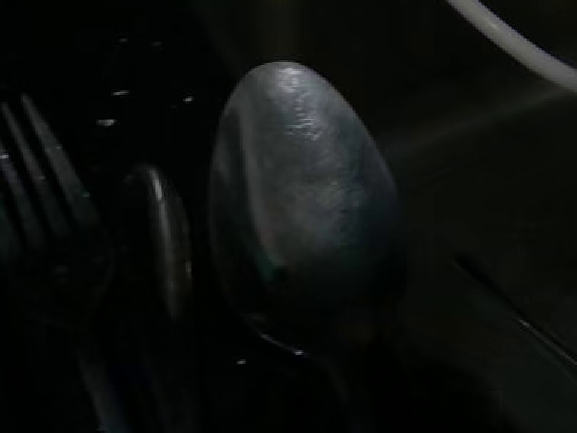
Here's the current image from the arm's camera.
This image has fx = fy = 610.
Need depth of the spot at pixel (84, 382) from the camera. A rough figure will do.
~12 cm.
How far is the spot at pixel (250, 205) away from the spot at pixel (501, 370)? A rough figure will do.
~29 cm.
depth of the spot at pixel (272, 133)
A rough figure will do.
~11 cm.
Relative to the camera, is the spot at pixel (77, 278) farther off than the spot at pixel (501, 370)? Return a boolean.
False
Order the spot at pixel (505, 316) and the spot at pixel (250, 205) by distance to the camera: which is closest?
The spot at pixel (250, 205).
